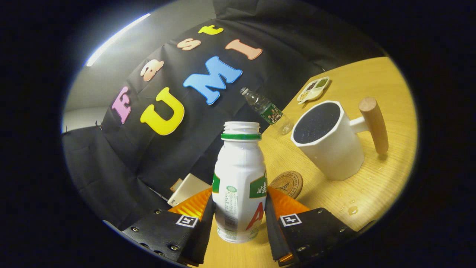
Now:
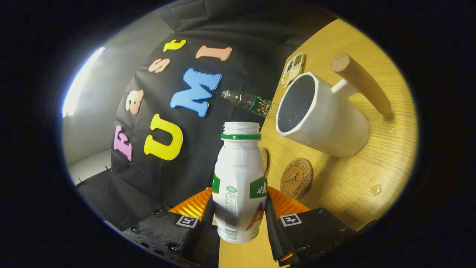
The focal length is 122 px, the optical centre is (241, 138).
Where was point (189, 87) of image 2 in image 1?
[208, 73]
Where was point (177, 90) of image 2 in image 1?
[195, 72]
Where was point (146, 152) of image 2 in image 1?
[142, 120]
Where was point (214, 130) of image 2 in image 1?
[216, 120]
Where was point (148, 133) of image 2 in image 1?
[151, 103]
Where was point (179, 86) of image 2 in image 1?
[199, 69]
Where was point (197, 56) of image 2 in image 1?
[227, 47]
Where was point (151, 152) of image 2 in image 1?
[147, 121]
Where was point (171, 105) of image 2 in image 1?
[184, 84]
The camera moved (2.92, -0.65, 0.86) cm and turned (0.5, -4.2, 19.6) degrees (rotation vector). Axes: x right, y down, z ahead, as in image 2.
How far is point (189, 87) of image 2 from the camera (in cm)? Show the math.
In image 1: (208, 73)
Lens distortion: too large to triangulate
Depth by eye ≈ 73.6 cm
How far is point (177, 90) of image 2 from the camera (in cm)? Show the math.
In image 1: (195, 72)
Lens distortion: too large to triangulate
Depth by eye ≈ 73.2 cm
